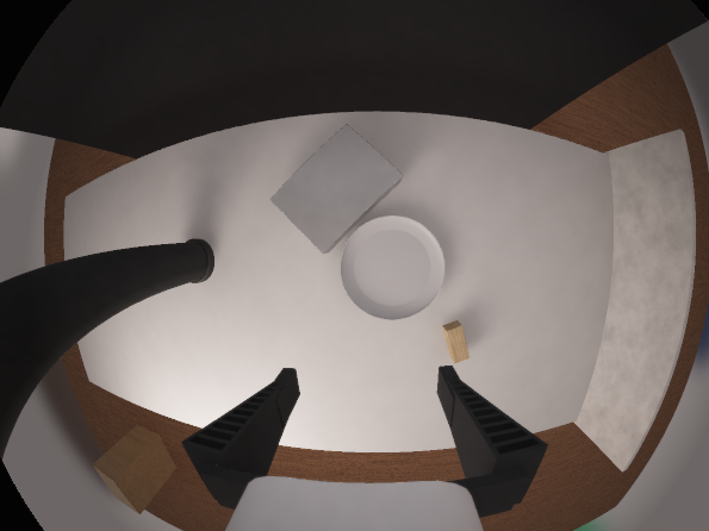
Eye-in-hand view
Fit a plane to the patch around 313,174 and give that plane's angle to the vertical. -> 90°
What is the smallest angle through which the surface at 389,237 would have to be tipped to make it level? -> 0°
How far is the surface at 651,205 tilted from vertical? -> 0°
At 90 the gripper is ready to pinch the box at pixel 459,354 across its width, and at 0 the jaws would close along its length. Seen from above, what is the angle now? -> 73°
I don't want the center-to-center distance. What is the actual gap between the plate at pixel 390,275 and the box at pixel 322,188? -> 0.008 m
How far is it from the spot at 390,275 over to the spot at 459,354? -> 0.189 m
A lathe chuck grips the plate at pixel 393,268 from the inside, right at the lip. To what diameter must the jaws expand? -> 0.175 m
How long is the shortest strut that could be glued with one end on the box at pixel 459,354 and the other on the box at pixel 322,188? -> 0.237 m
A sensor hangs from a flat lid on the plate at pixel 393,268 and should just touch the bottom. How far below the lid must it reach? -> 0.012 m
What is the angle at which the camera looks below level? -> 83°
